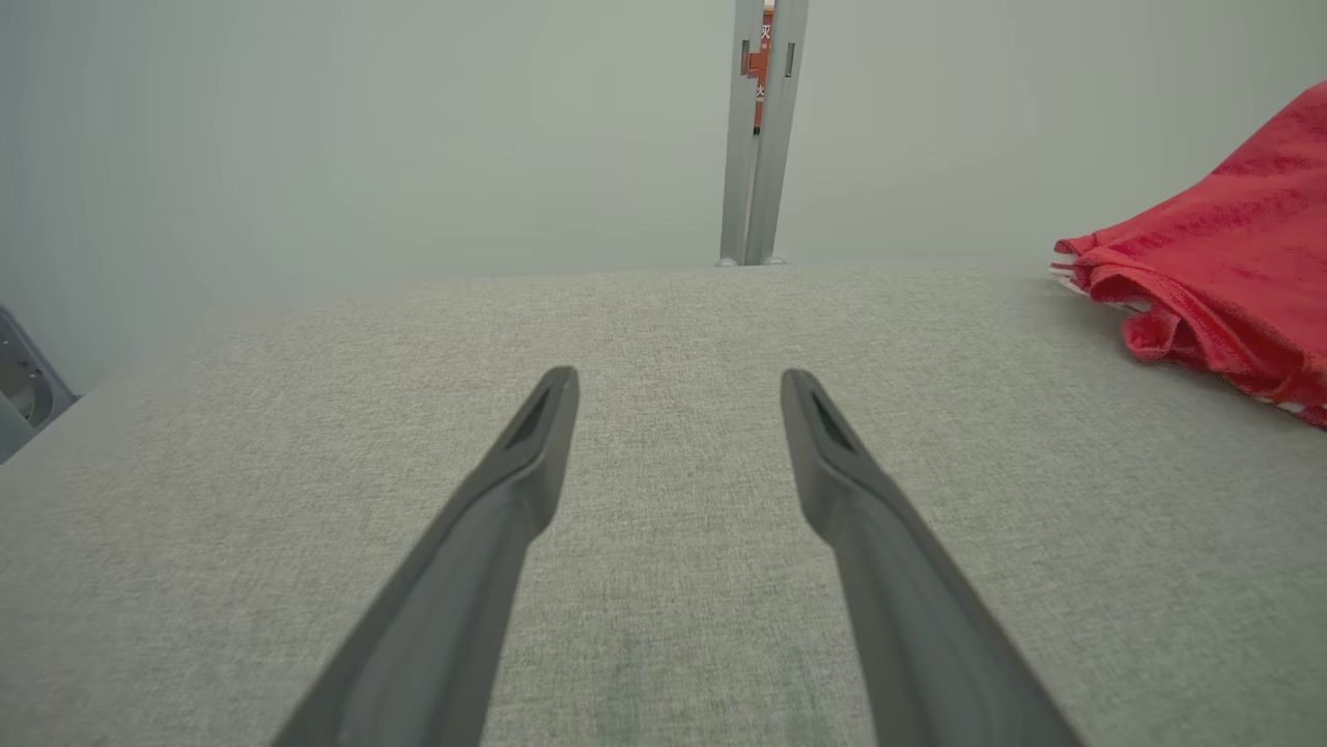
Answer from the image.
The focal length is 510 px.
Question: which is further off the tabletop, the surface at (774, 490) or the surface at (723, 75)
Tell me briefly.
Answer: Of the surface at (774, 490) and the surface at (723, 75), the surface at (723, 75) is higher.

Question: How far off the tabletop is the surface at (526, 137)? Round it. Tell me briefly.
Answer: Measured up from the tabletop, the surface at (526, 137) is at 3 cm.

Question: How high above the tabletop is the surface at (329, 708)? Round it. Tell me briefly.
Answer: The surface at (329, 708) is 11 cm above the tabletop.

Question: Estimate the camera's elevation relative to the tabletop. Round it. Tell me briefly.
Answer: The lens's height over the tabletop is 16 cm.

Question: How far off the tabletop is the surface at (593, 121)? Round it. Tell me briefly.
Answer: Measured up from the tabletop, the surface at (593, 121) is at 4 cm.

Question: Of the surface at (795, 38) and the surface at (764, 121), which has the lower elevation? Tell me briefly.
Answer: The one that's lower is the surface at (764, 121).

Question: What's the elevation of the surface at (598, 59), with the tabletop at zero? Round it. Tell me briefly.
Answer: The surface at (598, 59) is 11 cm above the tabletop.

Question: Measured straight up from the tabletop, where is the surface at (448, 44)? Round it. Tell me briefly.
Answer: Relative to the tabletop, the height of the surface at (448, 44) is 13 cm.

